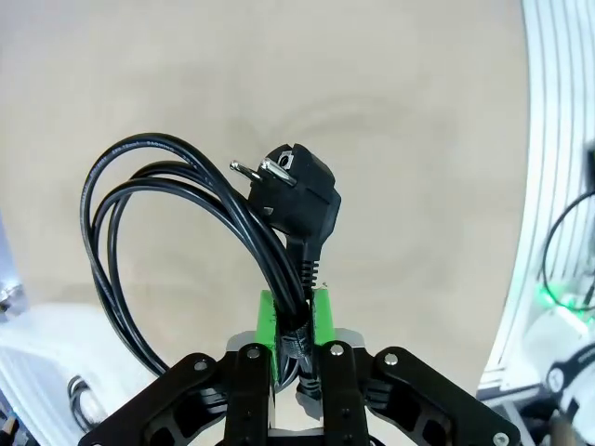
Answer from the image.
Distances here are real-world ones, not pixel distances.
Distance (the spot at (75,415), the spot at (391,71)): 0.574 m
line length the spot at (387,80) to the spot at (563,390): 0.497 m
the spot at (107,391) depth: 0.242 m
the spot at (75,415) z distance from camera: 0.358 m
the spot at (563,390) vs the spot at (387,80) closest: the spot at (387,80)
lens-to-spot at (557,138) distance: 0.375 m
